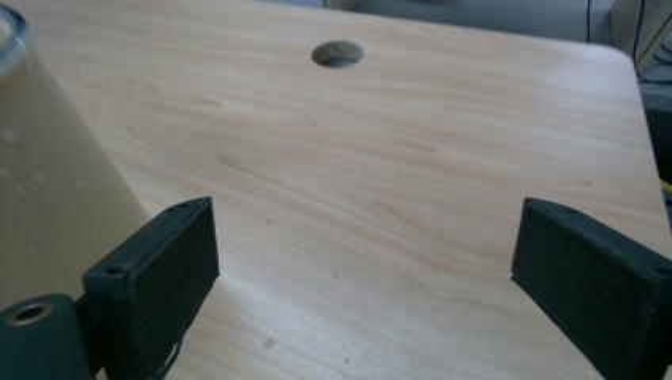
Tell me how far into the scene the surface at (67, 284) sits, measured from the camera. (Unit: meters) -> Approx. 0.123 meters.
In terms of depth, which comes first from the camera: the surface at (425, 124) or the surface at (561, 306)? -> The surface at (561, 306).
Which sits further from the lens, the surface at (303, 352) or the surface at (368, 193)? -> The surface at (368, 193).
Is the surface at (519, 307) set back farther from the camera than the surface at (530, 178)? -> No.
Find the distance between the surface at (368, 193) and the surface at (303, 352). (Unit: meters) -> Approx. 0.101 meters.
